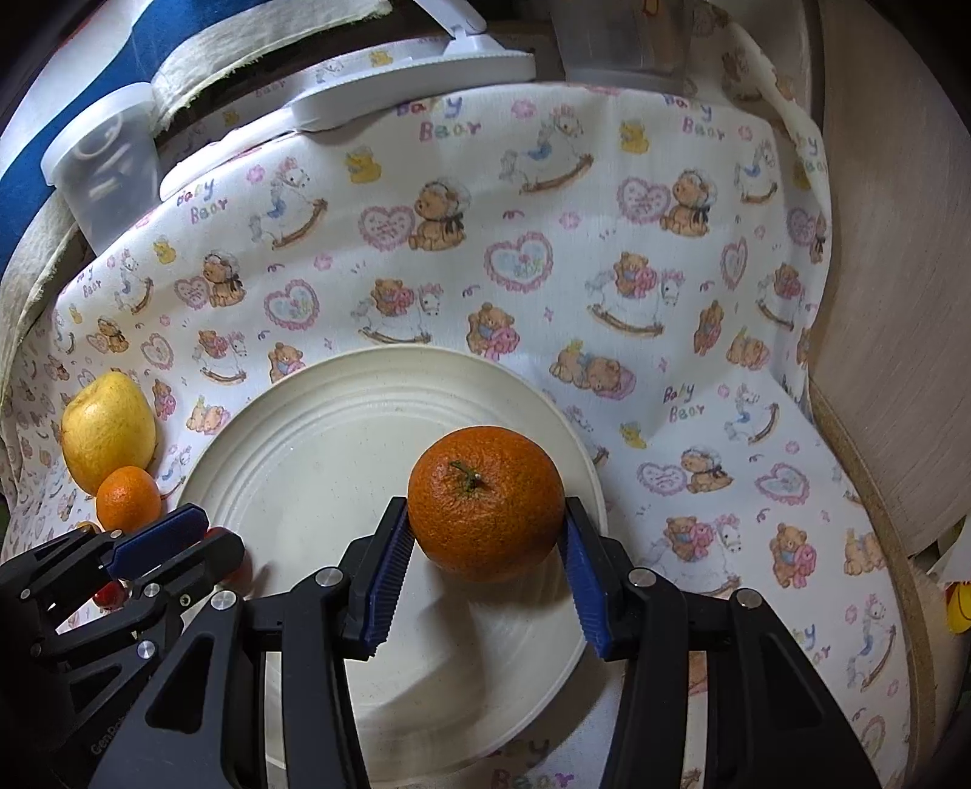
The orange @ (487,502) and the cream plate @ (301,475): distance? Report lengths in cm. approximately 11.6 cm
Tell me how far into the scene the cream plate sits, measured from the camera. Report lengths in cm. approximately 16.7 cm
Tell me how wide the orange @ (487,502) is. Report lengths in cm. approximately 4.5 cm
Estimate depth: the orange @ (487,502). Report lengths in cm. approximately 9.6 cm
